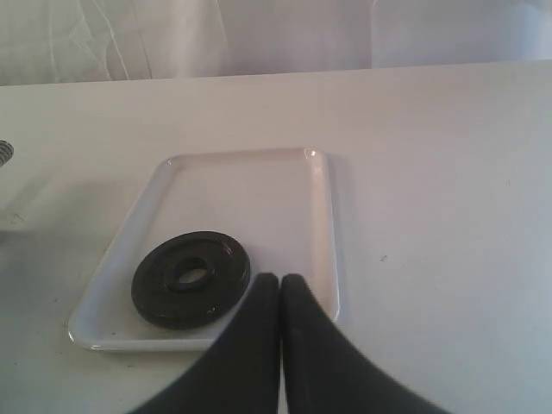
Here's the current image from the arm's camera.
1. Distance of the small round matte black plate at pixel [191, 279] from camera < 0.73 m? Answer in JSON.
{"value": true}
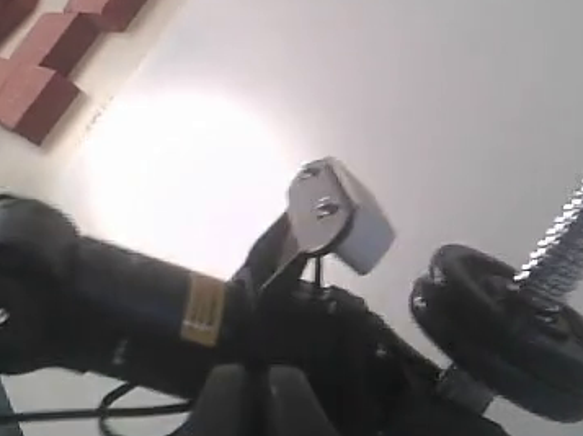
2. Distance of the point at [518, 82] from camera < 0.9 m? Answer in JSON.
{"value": true}
